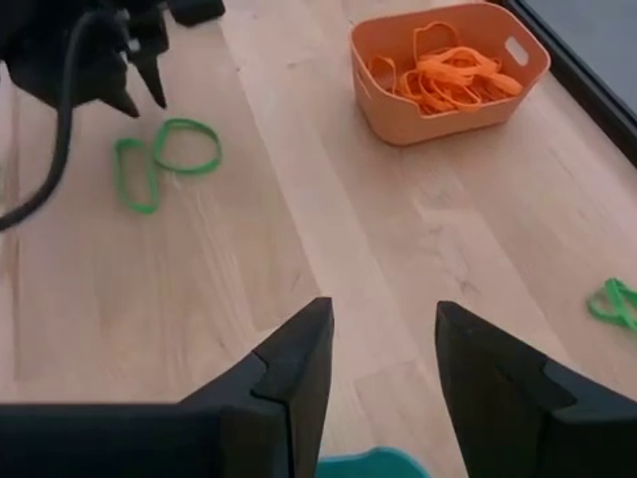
(1) Let me know the depth of the surface at (301, 130). (Unit: cm)
Solution: About 37.2 cm from the camera.
(2) From the camera, how far is the surface at (544, 300) in cm?
Solution: The surface at (544, 300) sits about 29.1 cm away.
(3) Compute the depth of the surface at (186, 132) in camera coordinates. (Unit: cm)
Solution: The depth is 37.1 cm.
(4) Tell me how far into the scene the surface at (81, 388) sits, measured from the camera. (Unit: cm)
Solution: The camera is 26.3 cm from the surface at (81, 388).
(5) Measure how far the surface at (544, 300) and the surface at (301, 130) are from each other. (Unit: cm)
Solution: Approximately 23.4 cm.
(6) Please tell me the depth of the surface at (202, 221) as seen from the camera. (Unit: cm)
Solution: The camera is 32.5 cm from the surface at (202, 221).
(7) Which has the lower depth value, the surface at (236, 291) or the surface at (402, 47)?
Solution: The surface at (236, 291).
(8) Let me check the distance from the surface at (202, 221) to the surface at (81, 388). (Unit: cm)
Solution: Straight line: 13.1 cm.
